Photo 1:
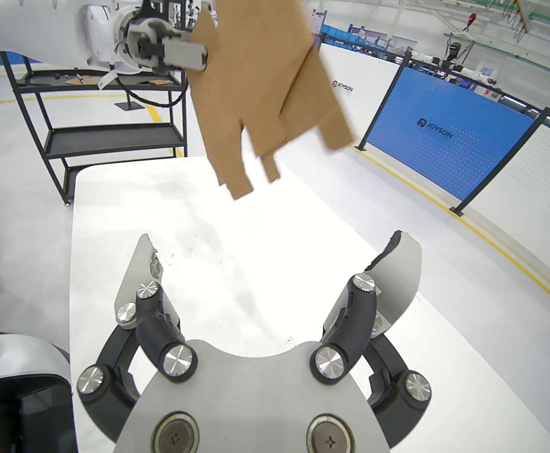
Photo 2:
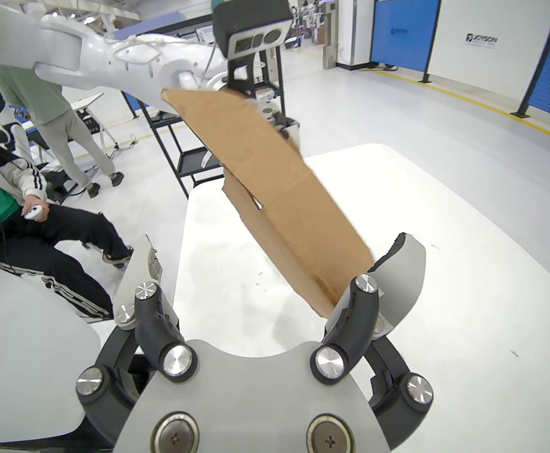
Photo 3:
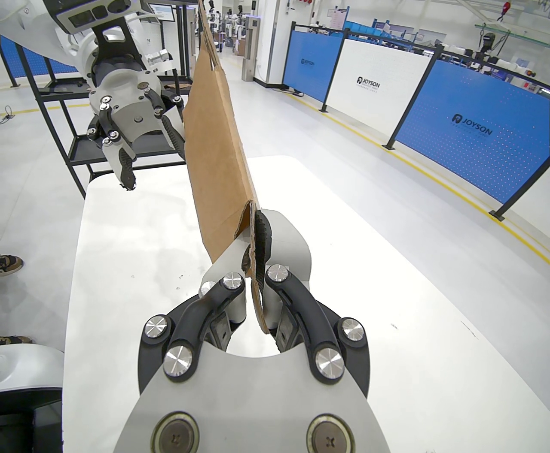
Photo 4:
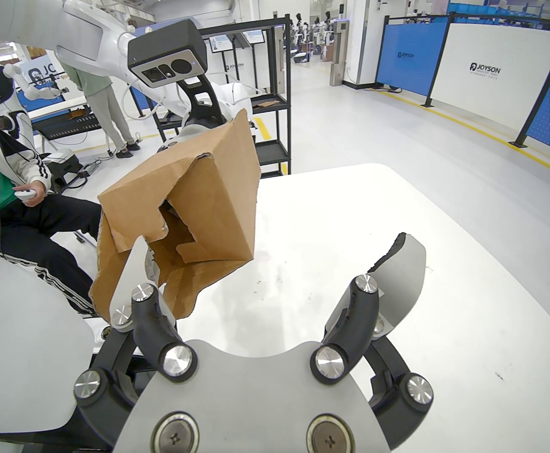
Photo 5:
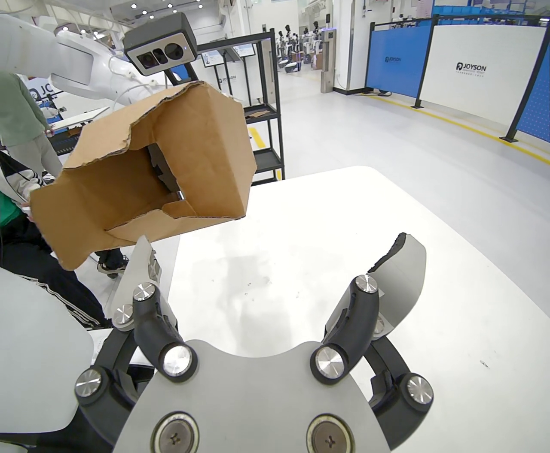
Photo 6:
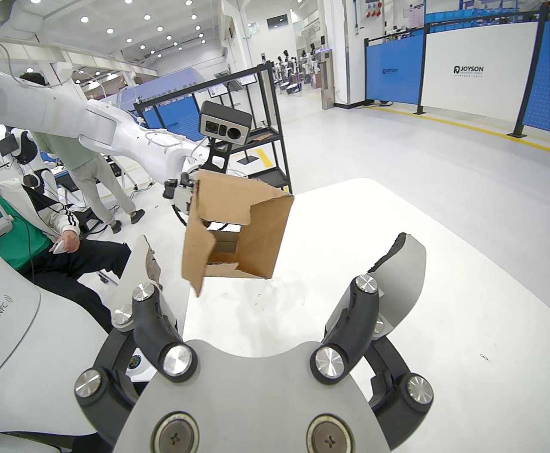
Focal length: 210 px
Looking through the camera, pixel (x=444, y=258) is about 0.37 m away.
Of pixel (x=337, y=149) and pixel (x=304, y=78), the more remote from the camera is pixel (x=304, y=78).
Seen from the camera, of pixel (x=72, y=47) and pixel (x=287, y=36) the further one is pixel (x=287, y=36).
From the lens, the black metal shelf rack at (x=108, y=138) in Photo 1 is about 1.25 m away.
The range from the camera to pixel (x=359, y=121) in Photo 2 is 2.25 m.
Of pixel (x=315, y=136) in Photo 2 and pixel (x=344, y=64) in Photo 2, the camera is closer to pixel (x=315, y=136) in Photo 2.
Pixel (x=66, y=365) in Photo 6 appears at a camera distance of 0.28 m.
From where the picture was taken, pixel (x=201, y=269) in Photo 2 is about 0.40 m away.
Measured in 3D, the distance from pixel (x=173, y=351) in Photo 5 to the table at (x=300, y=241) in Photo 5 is 0.41 m.
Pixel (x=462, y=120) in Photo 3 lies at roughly 1.94 m from the camera.
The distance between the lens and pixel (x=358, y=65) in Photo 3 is 2.80 m.
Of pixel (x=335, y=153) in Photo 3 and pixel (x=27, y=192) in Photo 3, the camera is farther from pixel (x=335, y=153) in Photo 3.
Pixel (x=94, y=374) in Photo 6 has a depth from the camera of 0.07 m.
